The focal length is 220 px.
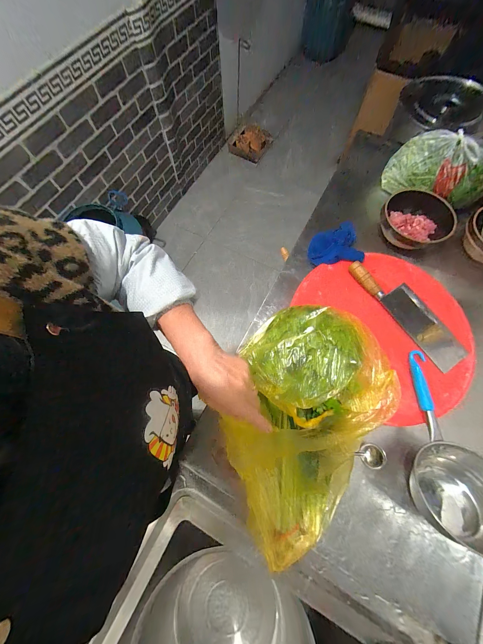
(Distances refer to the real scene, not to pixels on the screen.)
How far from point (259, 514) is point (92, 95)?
1.524m

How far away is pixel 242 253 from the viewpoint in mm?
1535

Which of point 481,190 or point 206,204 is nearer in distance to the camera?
point 481,190

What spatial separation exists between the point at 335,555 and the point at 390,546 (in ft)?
0.342

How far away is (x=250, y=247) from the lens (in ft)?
5.035

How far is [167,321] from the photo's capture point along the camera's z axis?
321 mm

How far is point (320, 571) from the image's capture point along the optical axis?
1.383 feet

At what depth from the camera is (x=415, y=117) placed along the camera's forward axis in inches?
44.04

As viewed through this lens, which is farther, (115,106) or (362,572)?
(115,106)

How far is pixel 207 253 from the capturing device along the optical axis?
5.058ft

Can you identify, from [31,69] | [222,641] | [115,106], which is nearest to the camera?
[222,641]

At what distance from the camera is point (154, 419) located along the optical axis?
243mm

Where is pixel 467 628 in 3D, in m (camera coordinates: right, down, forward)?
(0.390, 0.528, 0.386)

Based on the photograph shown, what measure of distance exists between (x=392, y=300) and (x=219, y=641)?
94.1cm

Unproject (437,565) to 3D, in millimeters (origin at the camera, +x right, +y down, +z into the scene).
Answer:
(356, 442, 408)

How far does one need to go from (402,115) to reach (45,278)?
1.732 m

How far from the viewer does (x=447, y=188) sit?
23.23 inches

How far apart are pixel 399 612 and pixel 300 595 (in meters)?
0.172

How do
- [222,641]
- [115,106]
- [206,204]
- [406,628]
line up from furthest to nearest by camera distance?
[206,204] → [115,106] → [222,641] → [406,628]

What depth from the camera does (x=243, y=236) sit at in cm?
154.8

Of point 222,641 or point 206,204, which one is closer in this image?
point 222,641

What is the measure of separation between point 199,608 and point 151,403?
0.765m

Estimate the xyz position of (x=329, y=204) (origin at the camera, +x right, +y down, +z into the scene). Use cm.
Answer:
(34.0, -45.3, 86.5)
